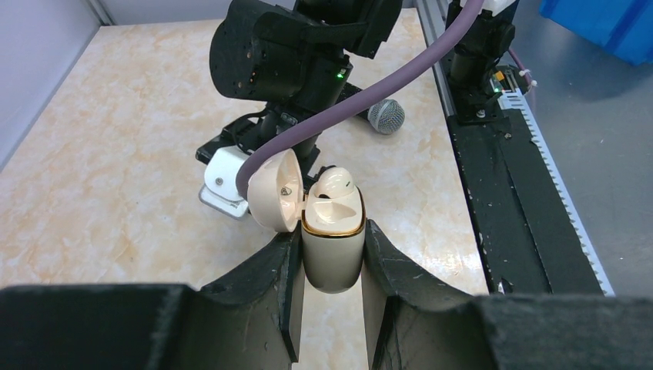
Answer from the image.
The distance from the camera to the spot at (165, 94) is 0.601 m.
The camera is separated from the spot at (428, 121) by 0.526 m.
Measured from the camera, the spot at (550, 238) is 0.400 m away.
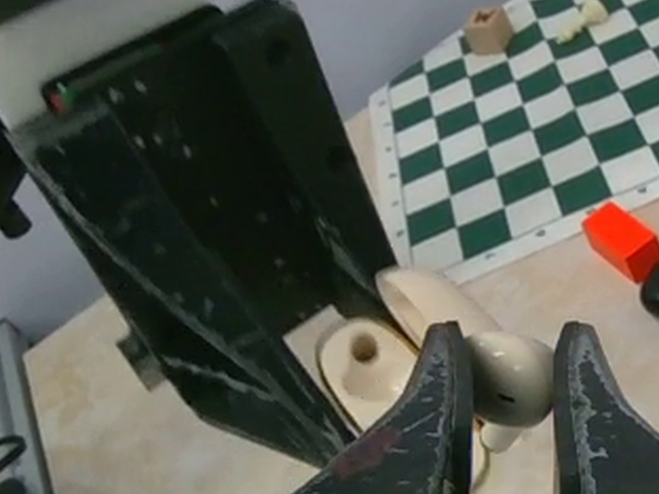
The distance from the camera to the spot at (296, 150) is 0.244 m.
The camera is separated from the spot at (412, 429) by 0.100 m.
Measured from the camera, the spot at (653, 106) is 0.632 m away.
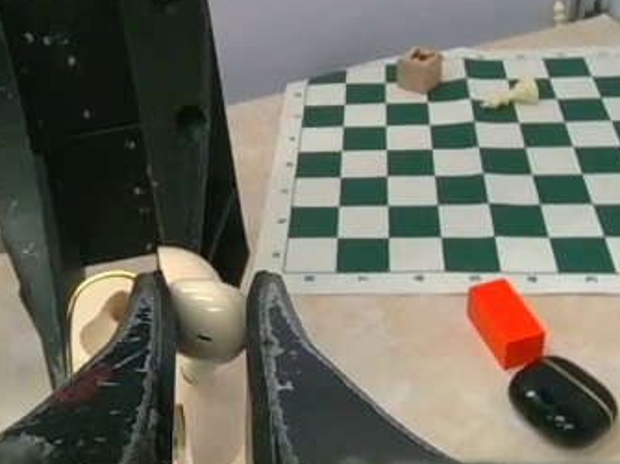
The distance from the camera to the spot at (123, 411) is 0.085 m.
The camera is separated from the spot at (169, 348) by 0.105 m.
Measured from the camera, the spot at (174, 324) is 0.114 m away.
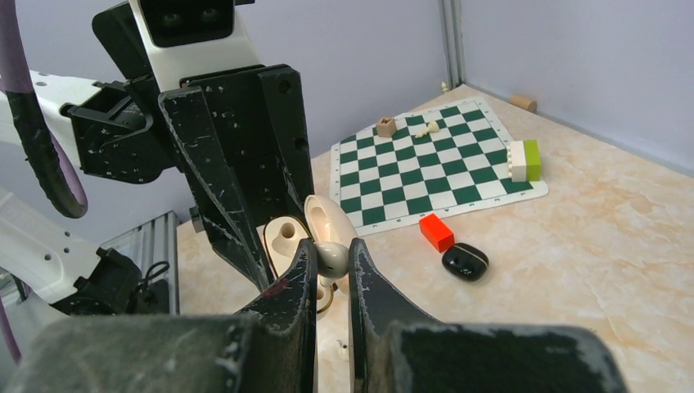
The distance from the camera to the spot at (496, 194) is 0.532 m.
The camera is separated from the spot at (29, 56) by 0.541 m.
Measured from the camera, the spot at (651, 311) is 0.356 m away.
